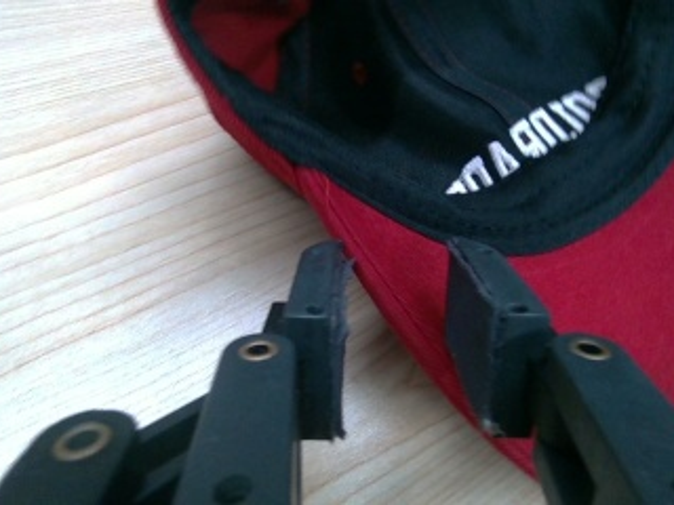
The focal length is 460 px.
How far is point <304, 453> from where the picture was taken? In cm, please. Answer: 11.9 cm.
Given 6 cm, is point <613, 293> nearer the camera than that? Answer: No.
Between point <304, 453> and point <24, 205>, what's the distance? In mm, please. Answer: 116 mm.
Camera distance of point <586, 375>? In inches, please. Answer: 2.4 in.
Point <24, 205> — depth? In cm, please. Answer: 14.5 cm.
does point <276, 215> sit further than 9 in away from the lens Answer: No.
